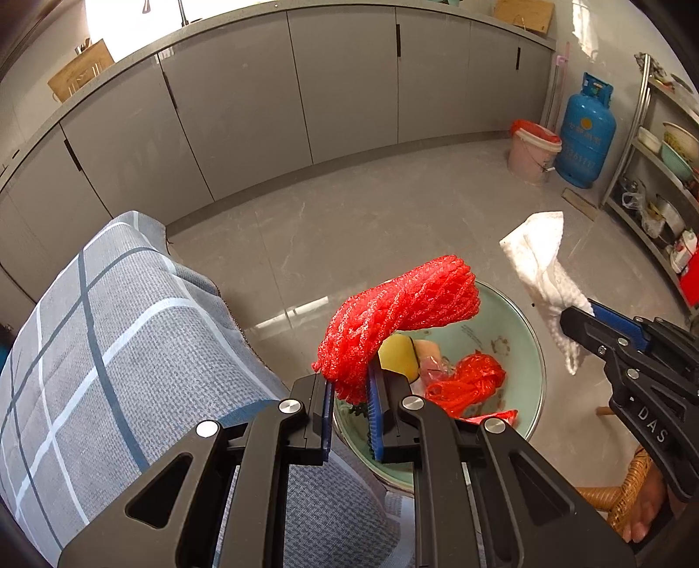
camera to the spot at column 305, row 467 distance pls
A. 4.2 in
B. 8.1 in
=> A.
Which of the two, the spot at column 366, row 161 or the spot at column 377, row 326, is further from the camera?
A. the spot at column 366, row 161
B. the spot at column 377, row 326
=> A.
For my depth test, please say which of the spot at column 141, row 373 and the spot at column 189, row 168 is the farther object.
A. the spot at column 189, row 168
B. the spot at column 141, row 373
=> A.
